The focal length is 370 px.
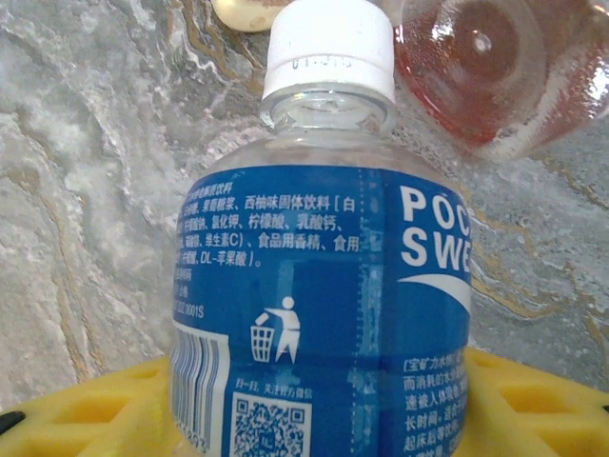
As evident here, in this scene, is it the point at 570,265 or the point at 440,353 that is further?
the point at 570,265

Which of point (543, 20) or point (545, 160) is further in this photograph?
point (545, 160)

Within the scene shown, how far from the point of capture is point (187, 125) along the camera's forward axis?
0.404 ft

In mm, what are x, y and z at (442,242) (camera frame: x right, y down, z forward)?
(25, 2, 67)

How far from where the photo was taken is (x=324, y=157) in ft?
0.219

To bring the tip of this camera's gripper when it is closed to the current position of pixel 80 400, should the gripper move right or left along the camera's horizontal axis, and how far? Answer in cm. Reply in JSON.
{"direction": "left", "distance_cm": 4.4}

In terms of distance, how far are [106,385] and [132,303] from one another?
0.045 metres

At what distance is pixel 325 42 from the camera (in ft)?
0.256

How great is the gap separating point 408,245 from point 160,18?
0.393 feet

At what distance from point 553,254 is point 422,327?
9.4cm

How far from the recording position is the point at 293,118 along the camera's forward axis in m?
0.083

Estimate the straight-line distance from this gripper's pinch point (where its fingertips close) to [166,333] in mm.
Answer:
49

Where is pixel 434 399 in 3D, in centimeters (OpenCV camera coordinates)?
(2.2, 2.9, 6.3)

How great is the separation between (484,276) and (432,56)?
7.3 cm

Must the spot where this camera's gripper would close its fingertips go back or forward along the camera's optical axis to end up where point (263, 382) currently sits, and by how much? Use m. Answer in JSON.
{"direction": "back", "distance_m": 0.035}

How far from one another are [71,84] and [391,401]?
13.4 centimetres

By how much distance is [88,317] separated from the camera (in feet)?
0.371

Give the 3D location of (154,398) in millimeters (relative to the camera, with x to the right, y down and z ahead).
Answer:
(-28, 32, 69)

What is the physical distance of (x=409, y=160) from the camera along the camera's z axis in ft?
0.235

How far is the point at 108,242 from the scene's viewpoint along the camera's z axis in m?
0.116

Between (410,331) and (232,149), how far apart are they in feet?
0.284

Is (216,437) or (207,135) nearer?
(216,437)

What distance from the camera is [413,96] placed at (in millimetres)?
131

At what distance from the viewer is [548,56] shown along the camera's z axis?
7.9 cm

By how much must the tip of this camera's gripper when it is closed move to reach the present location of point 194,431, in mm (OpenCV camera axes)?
(-20, -1, -30)
